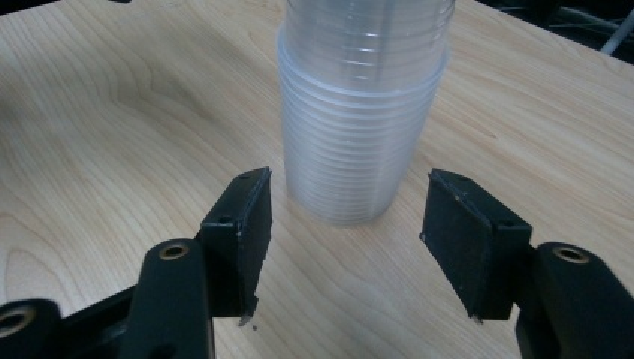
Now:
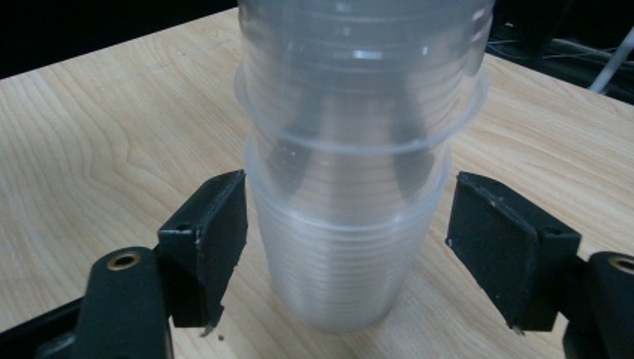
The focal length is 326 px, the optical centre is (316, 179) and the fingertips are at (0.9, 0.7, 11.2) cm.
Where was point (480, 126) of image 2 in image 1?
[476, 72]
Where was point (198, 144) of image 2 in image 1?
[215, 77]
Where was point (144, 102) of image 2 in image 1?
[161, 37]
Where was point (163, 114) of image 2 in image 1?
[181, 49]
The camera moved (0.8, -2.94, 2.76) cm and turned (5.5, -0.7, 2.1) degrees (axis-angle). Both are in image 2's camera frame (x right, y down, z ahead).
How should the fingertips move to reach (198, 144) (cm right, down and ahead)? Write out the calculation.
Match in image 1: (215, 77)
Lens distortion: small
Without the rotation = (215, 77) rotated by (-5.5, 0.7, -2.1) degrees = (219, 114)
Parallax in y = 114 − 144 = -30 px
Pixels from centre = 114 − 179 = -65 px
Depth = (focal length × move down − pixels from centre × move ahead) ÷ parallax = (326 × (-2.94) − (-65) × 2.76) ÷ (-30) = (-958.44 − (-179.4)) ÷ (-30) = -779.04 ÷ (-30) = 26.0 cm
Right of the camera = (x − centre x) × depth ÷ focal length = (198 − 316) × 26.0 ÷ 326 = -9.4 cm
Down from the camera = (y − centre y) × depth ÷ focal length = (144 − 179) × 26.0 ÷ 326 = -2.8 cm
From the fingertips = (right, down, depth) − fingertips = (-9.4, -2.8, 26.0) − (0.9, 0.7, 11.2) = (-10.3, -3.5, 14.8) cm
Between the fingers? no
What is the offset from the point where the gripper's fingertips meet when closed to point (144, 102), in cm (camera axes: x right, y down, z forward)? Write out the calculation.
Match in image 1: (161, 37)
Lens distortion: small
Without the rotation = (161, 37) rotated by (-5.5, 0.7, -2.1) degrees = (167, 79)
Parallax in x = 167 − 144 = 23 px
Pixels from centre = 167 − 316 = -149 px
Depth = (focal length × move right − pixels from centre × move ahead) ÷ parallax = (326 × 0.8 − (-149) × 2.76) ÷ 23 = (260.8 − (-411.24)) ÷ 23 = 672.04 ÷ 23 = 29.2 cm
Right of the camera = (x − centre x) × depth ÷ focal length = (144 − 316) × 29.2 ÷ 326 = -15.4 cm
Down from the camera = (y − centre y) × depth ÷ focal length = (102 − 179) × 29.2 ÷ 326 = -6.9 cm
From the fingertips = (right, down, depth) − fingertips = (-15.4, -6.9, 29.2) − (0.9, 0.7, 11.2) = (-16.3, -7.6, 18.0) cm
Between the fingers? no
